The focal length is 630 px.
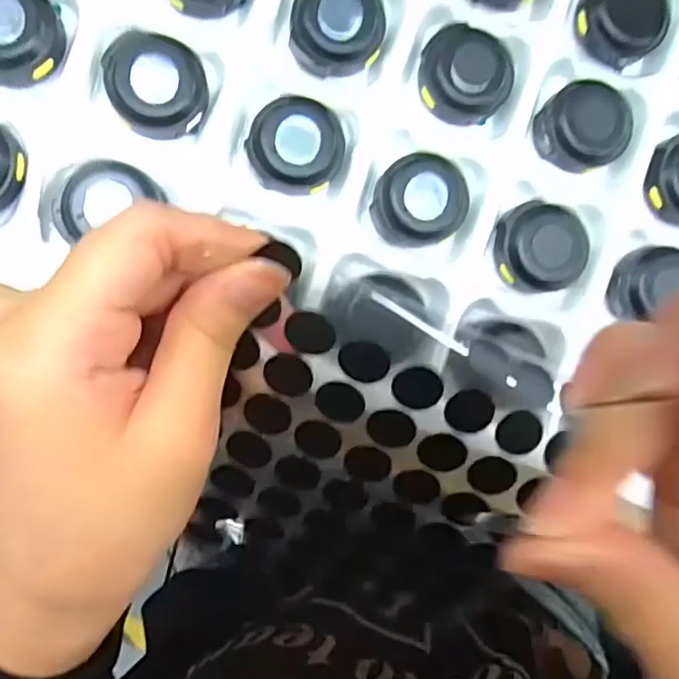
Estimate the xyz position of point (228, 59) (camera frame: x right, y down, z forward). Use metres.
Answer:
(-0.034, -0.086, 0.192)

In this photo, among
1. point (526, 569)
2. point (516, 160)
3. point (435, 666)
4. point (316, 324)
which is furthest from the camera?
point (435, 666)

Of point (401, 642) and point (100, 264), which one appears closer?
point (100, 264)

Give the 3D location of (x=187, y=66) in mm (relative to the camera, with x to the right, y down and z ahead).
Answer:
(-45, -82, 187)

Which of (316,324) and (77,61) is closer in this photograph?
(316,324)

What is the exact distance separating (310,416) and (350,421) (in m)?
0.012

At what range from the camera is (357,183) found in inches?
7.76

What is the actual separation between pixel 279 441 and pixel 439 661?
5.01 inches

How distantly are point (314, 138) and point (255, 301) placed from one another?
0.067 metres

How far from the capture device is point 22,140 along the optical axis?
0.607ft

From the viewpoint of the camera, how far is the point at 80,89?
18.7 cm

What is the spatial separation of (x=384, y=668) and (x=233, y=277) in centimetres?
16.4

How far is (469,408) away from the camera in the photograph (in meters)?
0.168

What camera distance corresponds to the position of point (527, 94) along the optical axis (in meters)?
0.203

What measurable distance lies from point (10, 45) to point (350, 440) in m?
0.148

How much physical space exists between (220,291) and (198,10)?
0.332ft

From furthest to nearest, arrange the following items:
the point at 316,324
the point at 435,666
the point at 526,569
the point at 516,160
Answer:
the point at 435,666 > the point at 516,160 > the point at 316,324 > the point at 526,569

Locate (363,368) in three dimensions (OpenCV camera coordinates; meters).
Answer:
(0.006, 0.008, 0.164)

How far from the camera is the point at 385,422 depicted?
0.172m

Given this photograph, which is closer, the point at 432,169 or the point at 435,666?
the point at 432,169

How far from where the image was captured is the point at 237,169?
0.650 feet

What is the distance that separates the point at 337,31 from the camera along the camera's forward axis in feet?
0.630

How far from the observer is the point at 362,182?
0.198m
